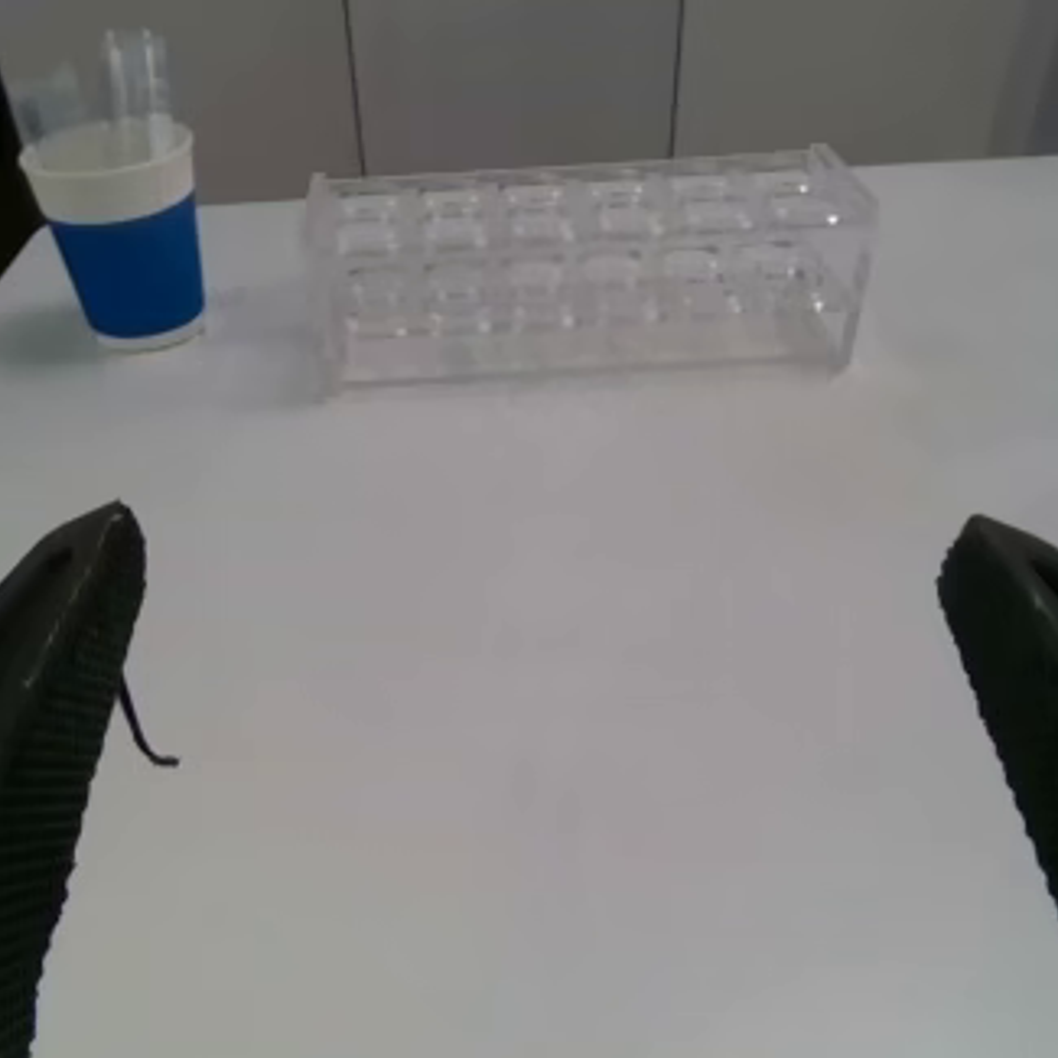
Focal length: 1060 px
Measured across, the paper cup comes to 63 mm.
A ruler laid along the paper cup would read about 102 mm.
